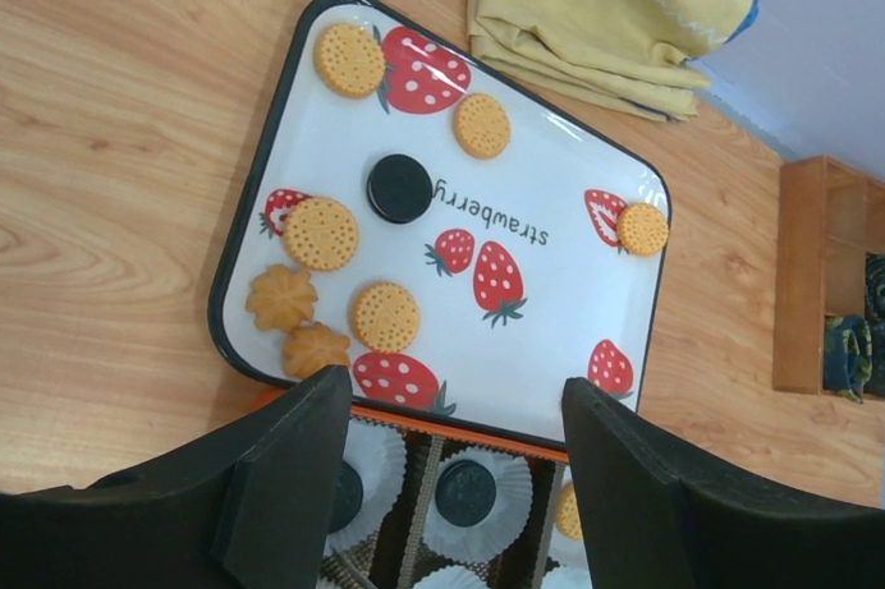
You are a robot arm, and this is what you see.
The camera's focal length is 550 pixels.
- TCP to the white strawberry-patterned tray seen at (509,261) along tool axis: 9.0 inches
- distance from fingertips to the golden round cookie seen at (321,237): 9.0 inches
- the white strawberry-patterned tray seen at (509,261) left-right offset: 1.6 inches to the right
